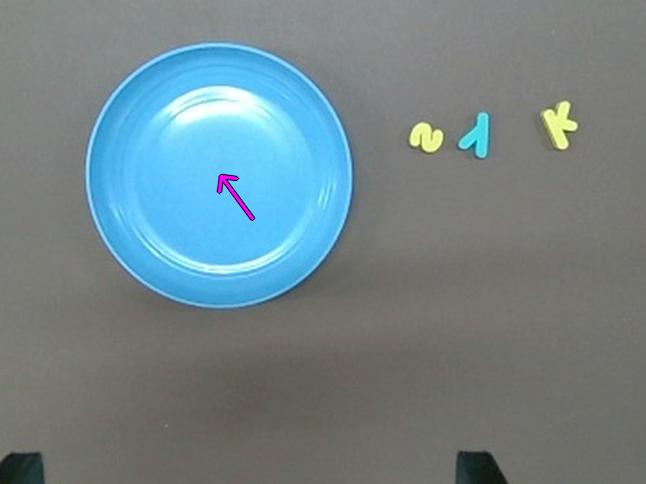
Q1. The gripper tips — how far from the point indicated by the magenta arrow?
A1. 15.0 inches

